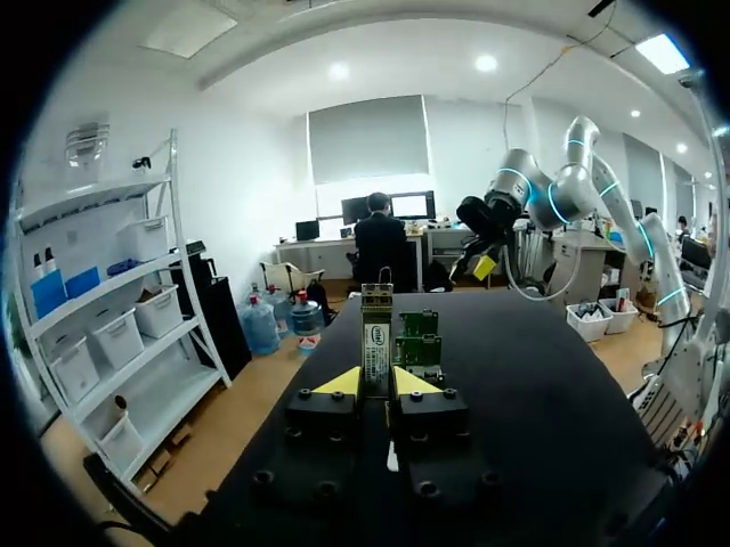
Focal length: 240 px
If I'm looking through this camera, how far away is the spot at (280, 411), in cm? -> around 35.7 cm
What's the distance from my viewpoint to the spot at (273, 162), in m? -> around 2.682 m
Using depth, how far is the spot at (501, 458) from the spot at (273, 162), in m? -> around 3.393 m
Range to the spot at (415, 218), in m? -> around 2.987 m
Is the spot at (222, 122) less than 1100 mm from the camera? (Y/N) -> N
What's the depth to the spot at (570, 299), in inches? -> around 61.9 in
